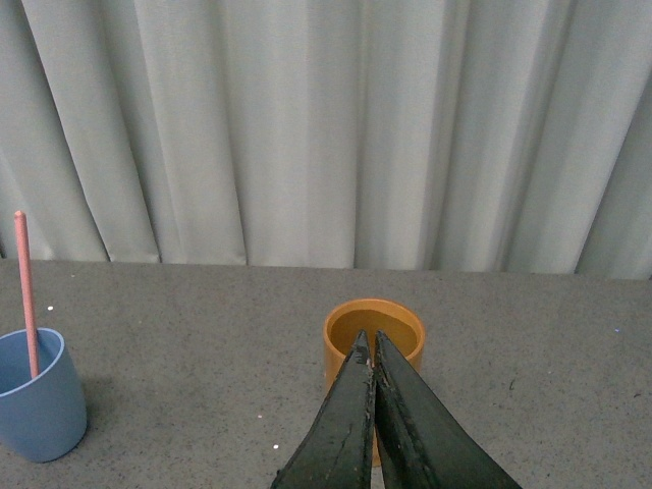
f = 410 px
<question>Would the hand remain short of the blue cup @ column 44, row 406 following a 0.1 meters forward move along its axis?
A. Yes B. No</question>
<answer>A</answer>
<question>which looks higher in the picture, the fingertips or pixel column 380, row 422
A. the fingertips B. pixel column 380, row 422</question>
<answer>A</answer>
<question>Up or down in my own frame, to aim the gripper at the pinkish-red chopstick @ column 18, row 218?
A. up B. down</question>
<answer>B</answer>
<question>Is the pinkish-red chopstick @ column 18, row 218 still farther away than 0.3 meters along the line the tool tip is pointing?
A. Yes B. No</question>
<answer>B</answer>
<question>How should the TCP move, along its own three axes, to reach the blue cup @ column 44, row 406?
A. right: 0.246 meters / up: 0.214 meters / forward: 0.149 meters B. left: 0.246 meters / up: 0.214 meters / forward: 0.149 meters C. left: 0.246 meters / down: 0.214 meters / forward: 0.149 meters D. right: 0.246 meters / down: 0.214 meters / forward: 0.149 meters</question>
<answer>C</answer>
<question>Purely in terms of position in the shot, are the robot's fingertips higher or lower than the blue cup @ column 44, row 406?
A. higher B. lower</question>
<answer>A</answer>
